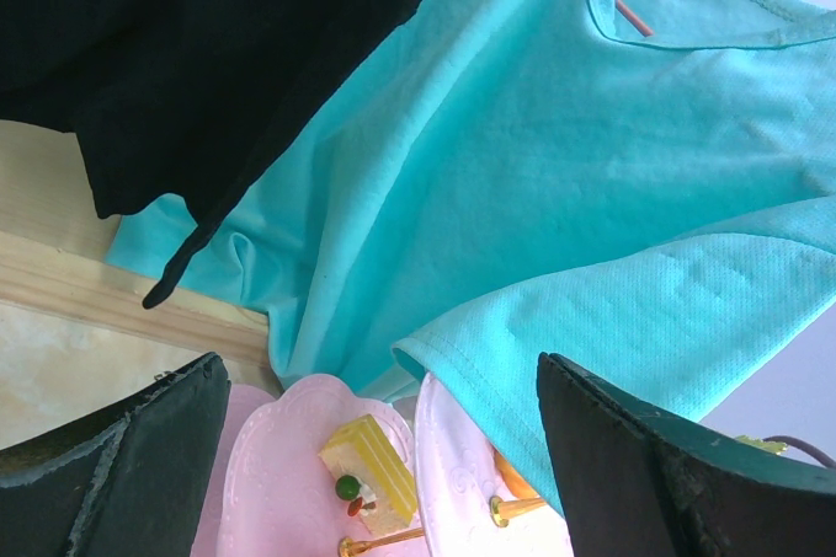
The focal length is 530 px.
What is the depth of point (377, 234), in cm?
38.5
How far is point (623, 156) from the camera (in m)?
0.26
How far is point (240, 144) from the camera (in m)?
0.28
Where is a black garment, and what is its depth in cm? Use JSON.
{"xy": [159, 75], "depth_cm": 26.1}
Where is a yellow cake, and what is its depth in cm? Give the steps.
Pixel: (373, 467)
Edges: (339, 426), (404, 527)
Size in pixels = √((404 - 339)² + (527 - 426)²) = 120 px
Real size ≈ 6.9 cm
Depth = focal length · real size / size in pixels = 530 · 6.9 / 120 = 30.5 cm
